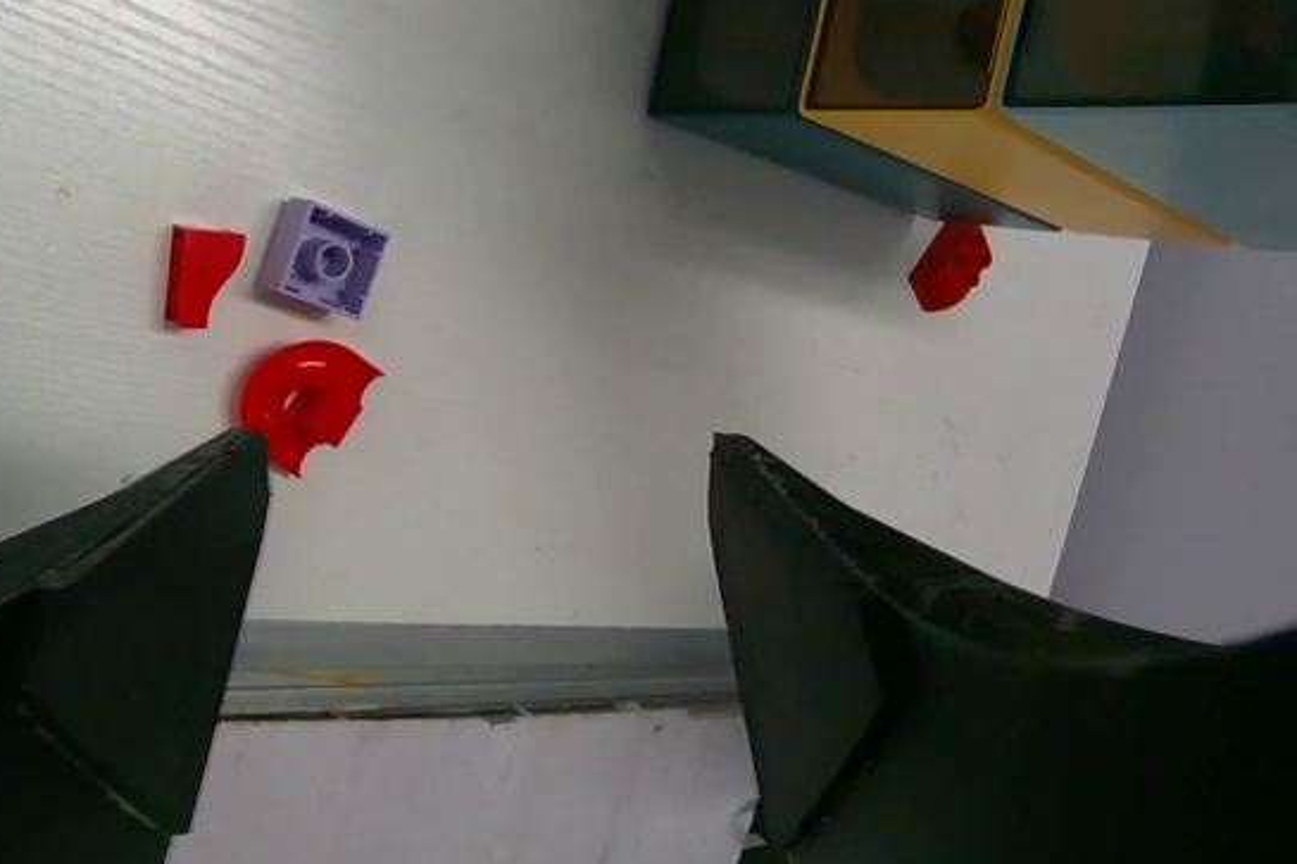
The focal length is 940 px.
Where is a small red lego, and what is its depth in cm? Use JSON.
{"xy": [950, 267], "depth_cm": 54.1}
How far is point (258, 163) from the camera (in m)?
0.312
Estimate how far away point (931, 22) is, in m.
0.299
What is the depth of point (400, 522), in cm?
37.3
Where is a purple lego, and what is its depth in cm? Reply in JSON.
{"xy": [322, 260], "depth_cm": 32.2}
